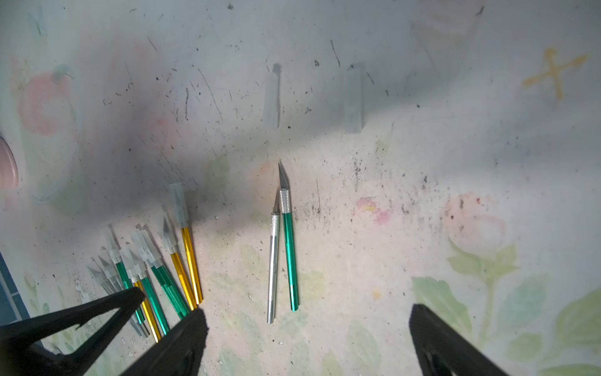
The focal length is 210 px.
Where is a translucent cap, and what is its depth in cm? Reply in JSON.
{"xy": [176, 187], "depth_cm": 23.8}
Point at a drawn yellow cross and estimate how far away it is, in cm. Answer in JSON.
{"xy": [549, 52], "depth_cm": 12.0}
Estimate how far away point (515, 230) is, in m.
0.14
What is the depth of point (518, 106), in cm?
12.9
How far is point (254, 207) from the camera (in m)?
0.21
